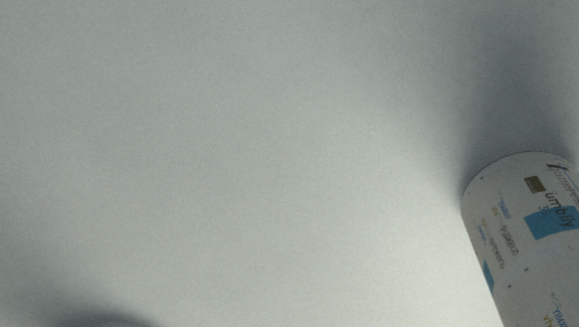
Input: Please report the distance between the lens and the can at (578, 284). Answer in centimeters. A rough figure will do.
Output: ~19 cm
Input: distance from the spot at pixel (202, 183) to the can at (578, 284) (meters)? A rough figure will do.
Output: ~0.19 m
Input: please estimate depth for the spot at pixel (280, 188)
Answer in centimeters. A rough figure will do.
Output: ~29 cm
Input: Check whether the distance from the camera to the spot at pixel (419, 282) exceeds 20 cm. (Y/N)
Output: Y
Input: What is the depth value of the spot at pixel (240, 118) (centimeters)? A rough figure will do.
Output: ~26 cm
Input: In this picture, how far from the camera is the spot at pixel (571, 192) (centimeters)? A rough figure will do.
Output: ~23 cm
